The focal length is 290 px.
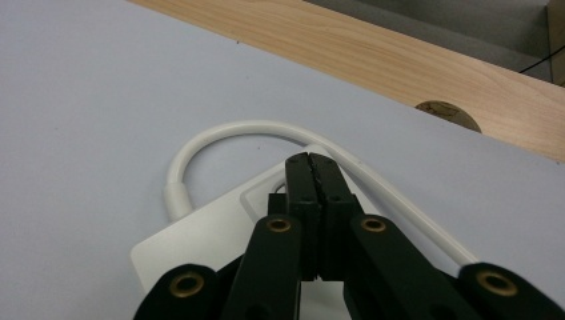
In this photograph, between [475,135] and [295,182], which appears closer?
[295,182]

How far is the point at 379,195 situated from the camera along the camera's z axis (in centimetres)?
13.3

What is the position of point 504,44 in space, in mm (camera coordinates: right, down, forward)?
(981, -507, 1268)

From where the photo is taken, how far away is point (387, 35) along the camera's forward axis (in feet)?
0.789

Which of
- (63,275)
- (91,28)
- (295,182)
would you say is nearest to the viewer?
(295,182)

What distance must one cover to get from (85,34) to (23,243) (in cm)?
13.2

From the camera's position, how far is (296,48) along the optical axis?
223 mm

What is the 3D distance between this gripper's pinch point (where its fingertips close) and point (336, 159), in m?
0.031

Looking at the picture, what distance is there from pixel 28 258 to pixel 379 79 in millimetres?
223

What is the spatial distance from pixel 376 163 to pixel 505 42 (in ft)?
5.112

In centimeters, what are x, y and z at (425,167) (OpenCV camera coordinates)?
(7.6, 0.4, 15.3)

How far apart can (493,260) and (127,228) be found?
164mm

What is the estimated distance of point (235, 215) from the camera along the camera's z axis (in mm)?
107

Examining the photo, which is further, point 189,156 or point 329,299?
point 189,156

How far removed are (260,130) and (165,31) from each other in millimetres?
103

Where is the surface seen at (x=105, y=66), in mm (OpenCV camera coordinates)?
(-104, -56, 171)

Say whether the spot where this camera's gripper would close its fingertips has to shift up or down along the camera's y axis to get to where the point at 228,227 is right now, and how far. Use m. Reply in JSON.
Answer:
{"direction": "down", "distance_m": 0.018}

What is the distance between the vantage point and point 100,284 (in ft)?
0.373

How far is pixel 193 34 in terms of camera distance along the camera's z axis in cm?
19.1

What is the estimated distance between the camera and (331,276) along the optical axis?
0.249 ft

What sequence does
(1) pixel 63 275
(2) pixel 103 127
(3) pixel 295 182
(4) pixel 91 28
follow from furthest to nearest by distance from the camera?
1. (4) pixel 91 28
2. (2) pixel 103 127
3. (1) pixel 63 275
4. (3) pixel 295 182

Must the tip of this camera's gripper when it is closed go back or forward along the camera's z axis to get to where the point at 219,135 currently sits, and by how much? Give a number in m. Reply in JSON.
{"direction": "forward", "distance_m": 0.034}

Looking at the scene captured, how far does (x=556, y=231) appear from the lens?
140 mm

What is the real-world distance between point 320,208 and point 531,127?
0.210 meters

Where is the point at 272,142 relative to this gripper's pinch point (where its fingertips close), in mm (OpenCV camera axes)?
(-14, -16, 40)

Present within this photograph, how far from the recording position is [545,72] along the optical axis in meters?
1.187
